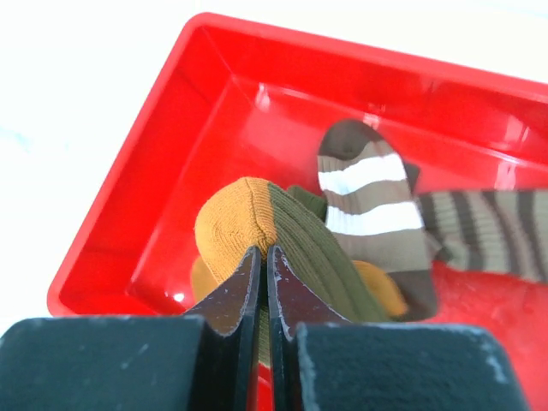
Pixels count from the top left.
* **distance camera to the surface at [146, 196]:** 32 cm
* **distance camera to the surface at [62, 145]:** 40 cm
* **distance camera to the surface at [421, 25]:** 31 cm
